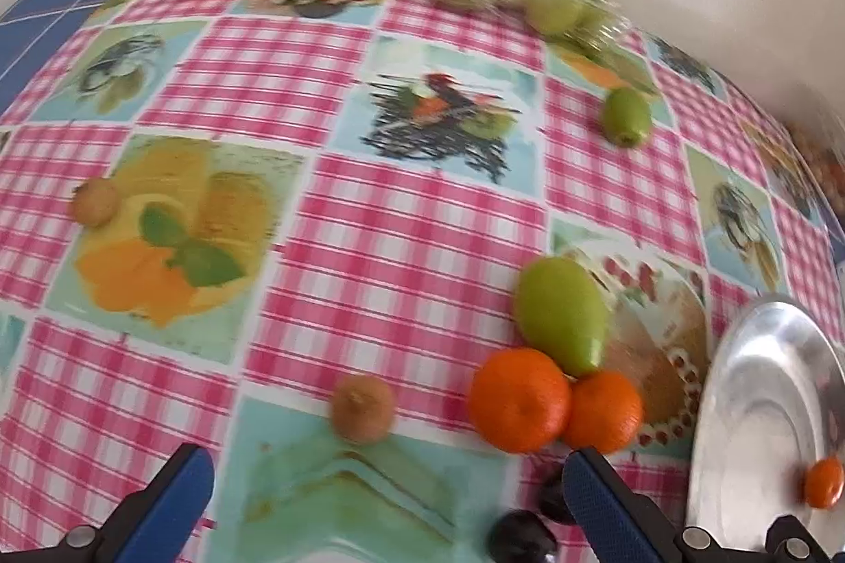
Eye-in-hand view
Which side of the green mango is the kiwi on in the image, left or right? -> left
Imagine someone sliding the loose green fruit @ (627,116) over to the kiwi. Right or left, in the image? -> left
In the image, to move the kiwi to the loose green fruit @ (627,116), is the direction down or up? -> up
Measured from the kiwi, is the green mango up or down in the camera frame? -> up
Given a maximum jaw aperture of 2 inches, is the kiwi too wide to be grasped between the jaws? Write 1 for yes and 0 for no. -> 0
